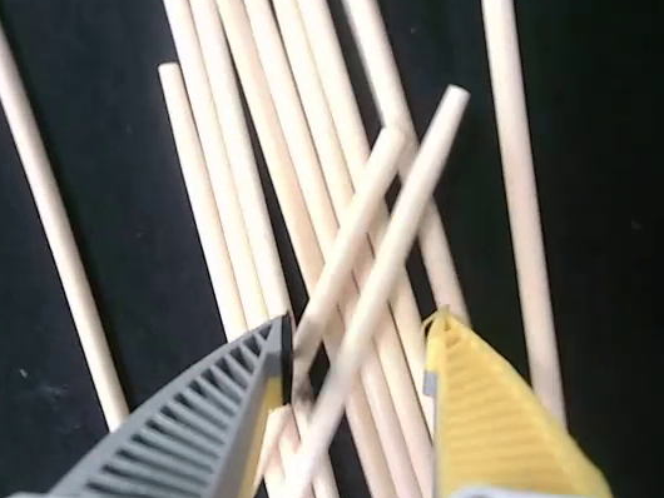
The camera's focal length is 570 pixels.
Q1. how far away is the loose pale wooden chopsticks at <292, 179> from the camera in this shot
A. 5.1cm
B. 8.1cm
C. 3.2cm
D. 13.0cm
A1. D. 13.0cm

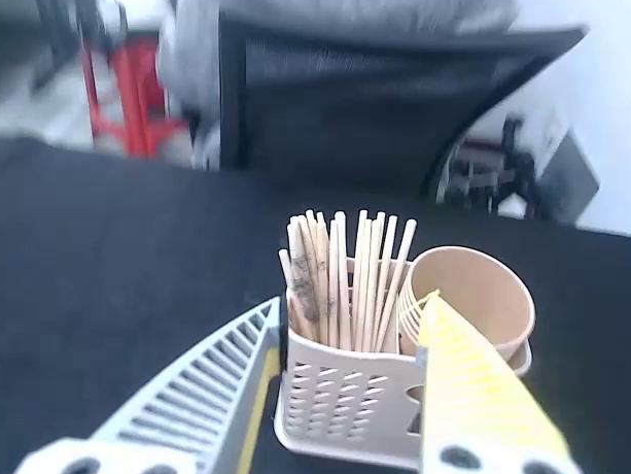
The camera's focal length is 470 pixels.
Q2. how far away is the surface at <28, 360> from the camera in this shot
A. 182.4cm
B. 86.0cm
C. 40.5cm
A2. C. 40.5cm

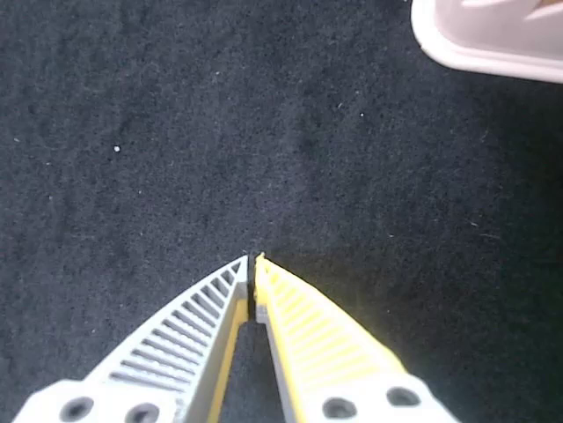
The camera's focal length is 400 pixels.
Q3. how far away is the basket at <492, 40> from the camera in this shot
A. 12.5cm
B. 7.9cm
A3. A. 12.5cm

